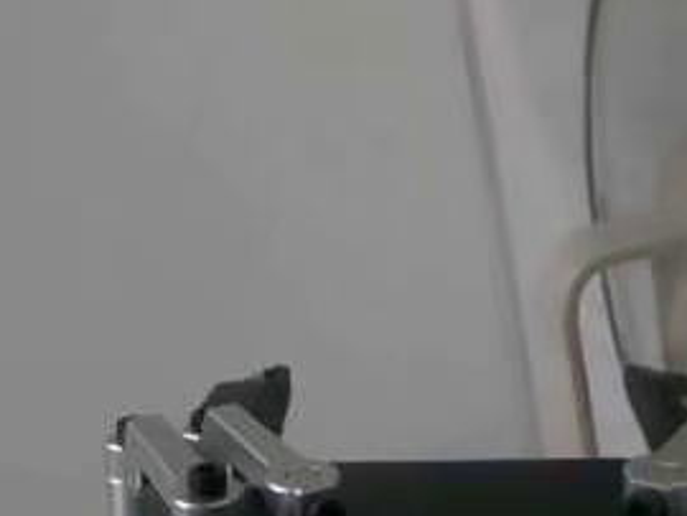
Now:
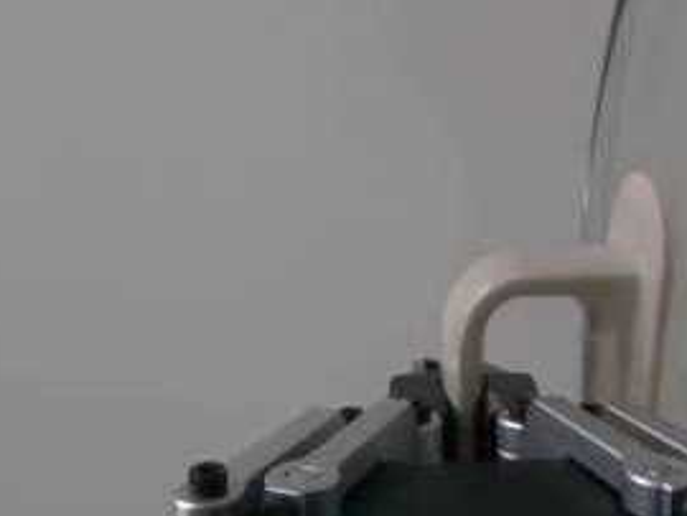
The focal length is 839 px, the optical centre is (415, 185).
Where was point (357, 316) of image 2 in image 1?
out of view
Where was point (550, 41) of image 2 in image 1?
out of view
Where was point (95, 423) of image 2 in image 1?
out of view
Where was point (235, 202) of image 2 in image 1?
out of view
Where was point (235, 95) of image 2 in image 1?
out of view
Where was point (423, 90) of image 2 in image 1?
out of view
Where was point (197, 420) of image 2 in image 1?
out of view
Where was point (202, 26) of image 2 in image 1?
out of view
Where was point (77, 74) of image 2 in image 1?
out of view
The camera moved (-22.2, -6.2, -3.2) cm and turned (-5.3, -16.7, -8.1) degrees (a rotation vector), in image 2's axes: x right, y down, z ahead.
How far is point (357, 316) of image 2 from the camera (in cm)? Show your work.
In image 1: out of view, so can't triangulate
Depth ≈ 66.0 cm
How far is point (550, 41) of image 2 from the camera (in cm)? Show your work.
In image 1: out of view, so can't triangulate
Depth ≈ 57.9 cm
